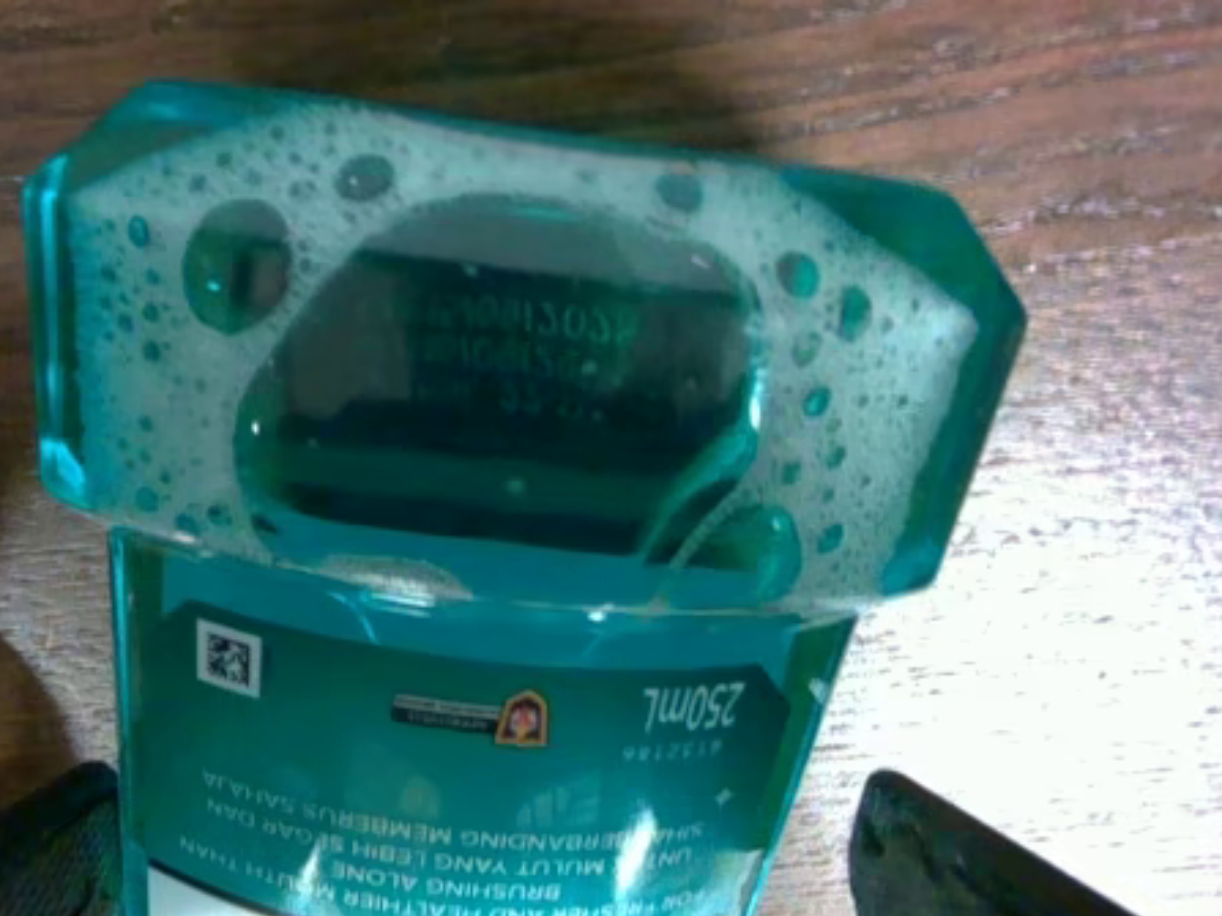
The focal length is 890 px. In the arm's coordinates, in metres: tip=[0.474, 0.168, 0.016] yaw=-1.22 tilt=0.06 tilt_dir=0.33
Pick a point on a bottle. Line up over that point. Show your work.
Bottle: pixel (515, 397)
Spot straight below the gripper: (484, 814)
Error right in the picture ≈ 0.003 m
Error up in the picture ≈ 0.051 m
Picture right, in the arm's axes = (cos(yaw), sin(yaw)) = (cos(-1.22), sin(-1.22)) = (0.344, -0.939)
Picture up, in the arm's axes = (-sin(yaw), cos(yaw)) = (0.939, 0.344)
Move = error right × picture right + error up × picture up = 0.003 × (0.344, -0.939) + 0.051 × (0.939, 0.344) = (0.049, 0.015) m
New position = tip + move = (0.474, 0.168) + (0.049, 0.015) = (0.523, 0.183) m
Distance to move = √(0.049² + 0.015²) = 0.051 m
Lined up to begin with (within 0.02 m)? 0.051 ≥ 0.02, so no
